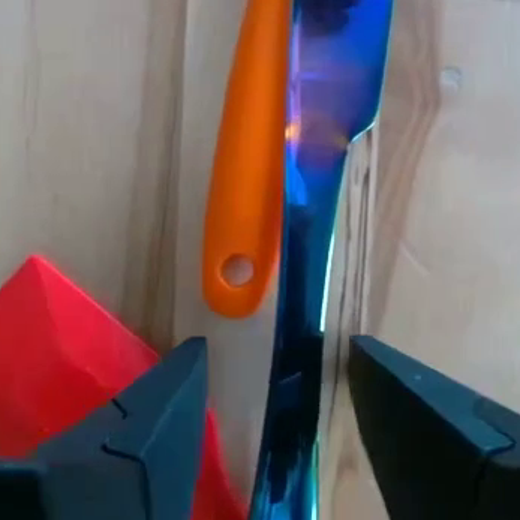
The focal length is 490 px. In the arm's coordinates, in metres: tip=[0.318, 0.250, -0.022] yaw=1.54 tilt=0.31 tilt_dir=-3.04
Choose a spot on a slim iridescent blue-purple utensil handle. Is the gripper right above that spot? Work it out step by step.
Slim iridescent blue-purple utensil handle: at (340, 27)
Spot straight below the gripper: (285, 351)
Offset right in the picture ~ 0.008 m
Offset up in the picture ~ 0.060 m
Picture right, in the arm's axes = (cos(yaw), sin(yaw)) = (cos(1.54), sin(1.54)) = (0.031, 1.000)
Picture up, in the arm's axes = (-sin(yaw), cos(yaw)) = (-1.000, 0.031)
Move = offset right * picture right + offset up * picture up = 0.008 * (0.031, 1.000) + 0.060 * (-1.000, 0.031) = (-0.060, 0.010) m
Goal = tip + move = (0.318, 0.250) + (-0.060, 0.010) = (0.258, 0.260) m
Distance to move = sqrt((-0.060)**2 + 0.010**2) = 0.061 m
Lined up (within 0.02 m)? 0.061 >= 0.02, so no
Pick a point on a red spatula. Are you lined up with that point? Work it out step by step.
Red spatula: at (47, 357)
Spot straight below the gripper: (285, 351)
Offset right in the picture ~ -0.043 m
Offset up in the picture ~ 0.004 m
Picture right, in the arm's axes = (cos(yaw), sin(yaw)) = (cos(1.54), sin(1.54)) = (0.031, 1.000)
Picture up, in the arm's axes = (-sin(yaw), cos(yaw)) = (-1.000, 0.031)
Move = offset right * picture right + offset up * picture up = -0.043 * (0.031, 1.000) + 0.004 * (-1.000, 0.031) = (-0.005, -0.043) m
Goal = tip + move = (0.318, 0.250) + (-0.005, -0.043) = (0.313, 0.207) m
Distance to move = sqrt((-0.005)**2 + (-0.043)**2) = 0.043 m
Lined up (within 0.02 m)? 0.043 >= 0.02, so no
